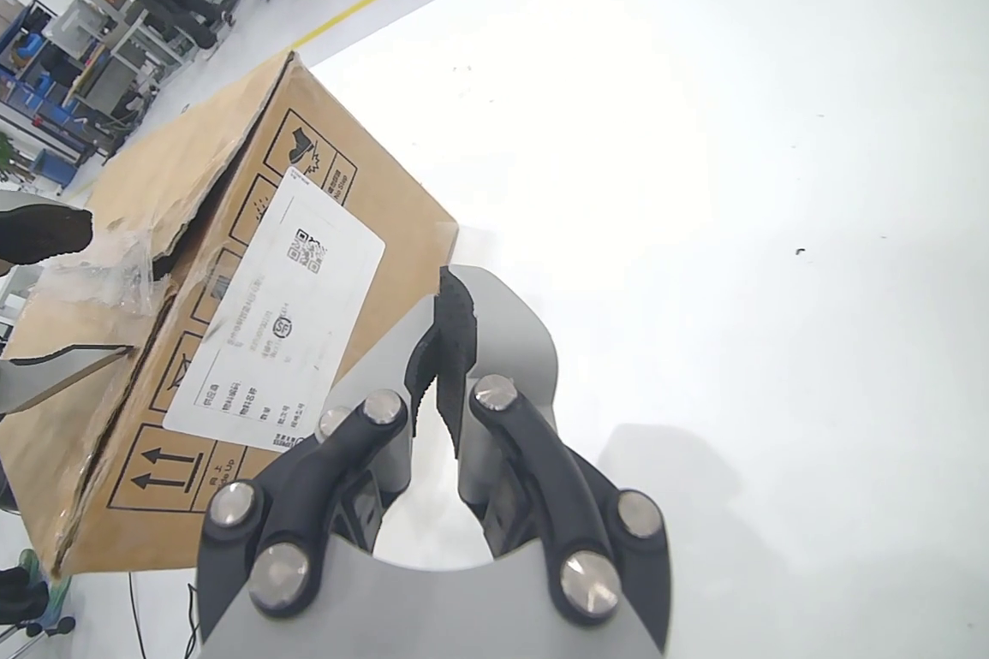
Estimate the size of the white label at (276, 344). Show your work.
Physical size ≈ 12.6 cm
Edges: (229, 441), (343, 209)
Size in pixels = √((343 − 229)² + (441 − 209)²) = 258 px
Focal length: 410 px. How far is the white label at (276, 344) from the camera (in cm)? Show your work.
Depth = focal length × physical size ÷ size in pixels = 410 × 12.6 ÷ 258 = 20.0 cm
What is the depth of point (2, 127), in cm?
461.1
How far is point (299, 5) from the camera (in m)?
2.901
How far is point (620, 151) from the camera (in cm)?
26.3
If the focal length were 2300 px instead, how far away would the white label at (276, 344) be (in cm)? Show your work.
Depth = focal length × physical size ÷ size in pixels = 2300 × 12.6 ÷ 258 = 112.3 cm
